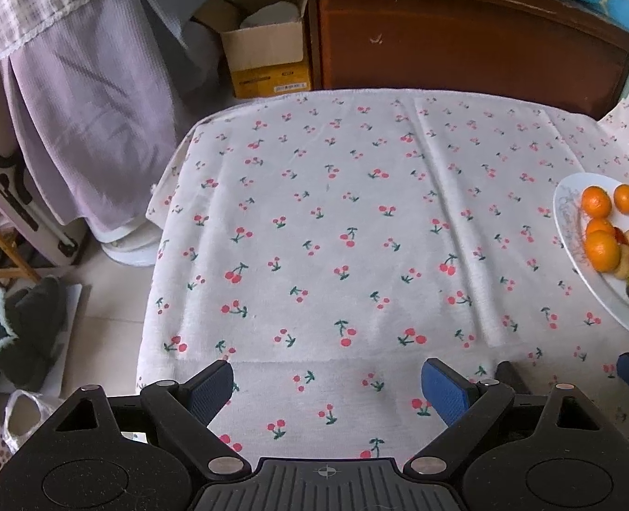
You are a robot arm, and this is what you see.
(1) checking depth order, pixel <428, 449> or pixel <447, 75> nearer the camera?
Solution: pixel <428, 449>
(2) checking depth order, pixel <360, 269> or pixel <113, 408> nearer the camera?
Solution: pixel <113, 408>
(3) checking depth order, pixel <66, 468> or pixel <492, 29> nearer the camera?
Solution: pixel <66, 468>
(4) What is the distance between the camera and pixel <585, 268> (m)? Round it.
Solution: 0.21
